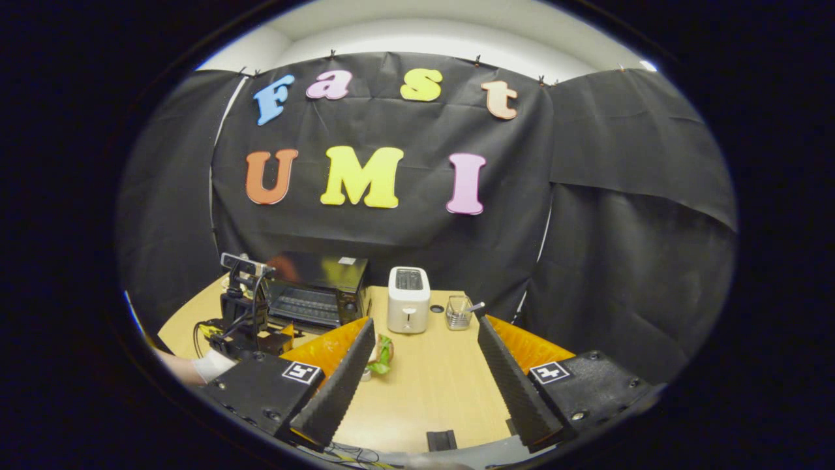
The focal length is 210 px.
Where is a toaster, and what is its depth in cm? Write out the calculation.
Position in the image: (408, 299)
Endpoints: (388, 299), (429, 301)
Size in pixels = sqrt((429 - 388)^2 + (301 - 299)^2) = 41 px
Physical size ≈ 11.7 cm
Depth = focal length * physical size / size in pixels = 210 * 11.7 / 41 = 59.9 cm
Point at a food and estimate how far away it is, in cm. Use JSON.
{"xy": [381, 352], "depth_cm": 41.7}
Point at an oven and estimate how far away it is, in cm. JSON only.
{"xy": [319, 287], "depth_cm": 49.0}
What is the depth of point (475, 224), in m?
0.950
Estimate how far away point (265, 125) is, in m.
0.736
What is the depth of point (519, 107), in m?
0.805
